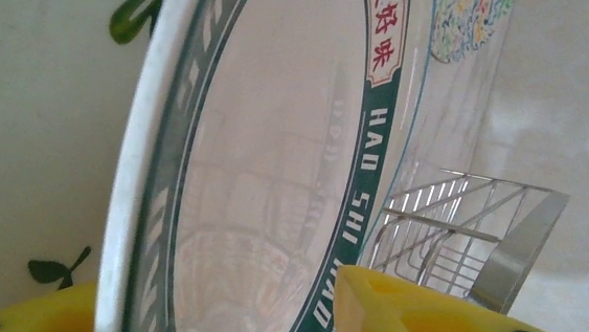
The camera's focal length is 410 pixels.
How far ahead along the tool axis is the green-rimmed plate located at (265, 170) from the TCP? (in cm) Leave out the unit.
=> 4.9
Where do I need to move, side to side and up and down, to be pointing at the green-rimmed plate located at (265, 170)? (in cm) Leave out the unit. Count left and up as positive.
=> [-0.2, +0.2]
